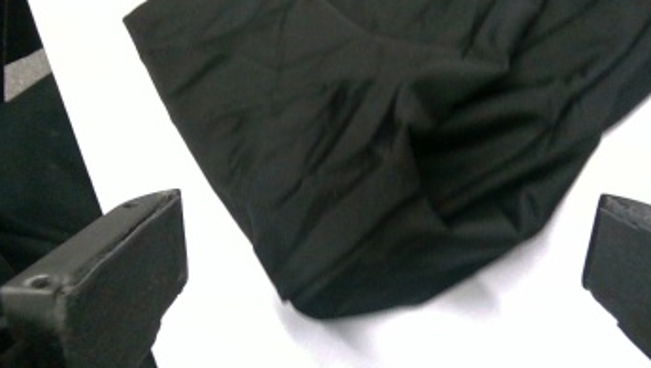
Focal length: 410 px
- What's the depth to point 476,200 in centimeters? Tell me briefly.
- It's about 13.2 cm away.
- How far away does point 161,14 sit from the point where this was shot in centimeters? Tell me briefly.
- Looks like 21.8 cm.
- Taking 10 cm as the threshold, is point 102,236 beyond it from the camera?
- No.
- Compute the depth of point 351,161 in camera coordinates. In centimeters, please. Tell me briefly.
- Around 11.6 cm.
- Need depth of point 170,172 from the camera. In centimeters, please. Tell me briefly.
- Estimated at 17.2 cm.
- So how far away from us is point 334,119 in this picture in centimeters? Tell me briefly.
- Estimated at 13.2 cm.
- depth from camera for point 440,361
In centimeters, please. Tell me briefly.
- The depth is 11.7 cm.
